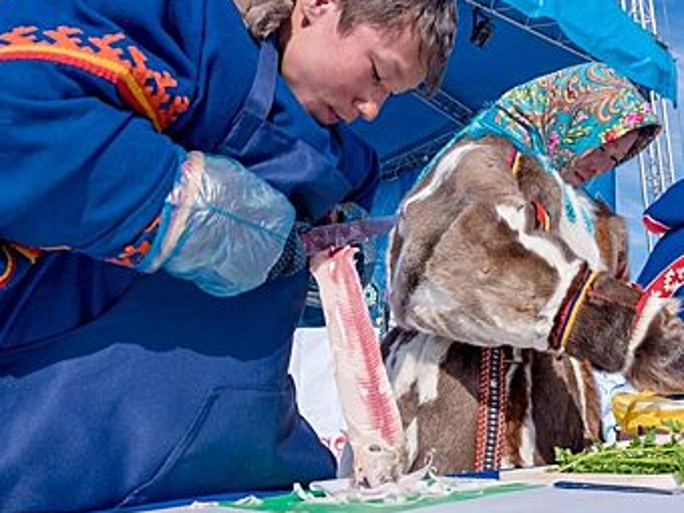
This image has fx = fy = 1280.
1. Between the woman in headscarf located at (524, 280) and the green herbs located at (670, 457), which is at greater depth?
woman in headscarf
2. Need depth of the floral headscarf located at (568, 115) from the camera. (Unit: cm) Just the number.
255.1
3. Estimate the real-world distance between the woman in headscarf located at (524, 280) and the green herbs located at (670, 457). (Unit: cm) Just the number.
41.3
